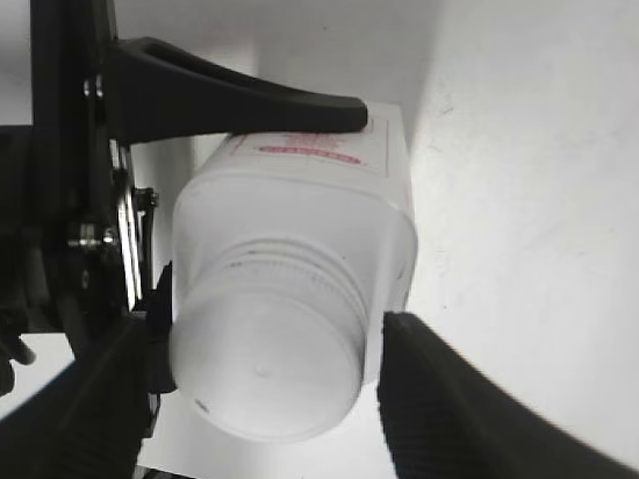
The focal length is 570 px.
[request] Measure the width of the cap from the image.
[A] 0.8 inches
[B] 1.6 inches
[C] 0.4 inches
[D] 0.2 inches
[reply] [B] 1.6 inches
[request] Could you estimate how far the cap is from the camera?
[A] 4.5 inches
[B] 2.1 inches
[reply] [A] 4.5 inches
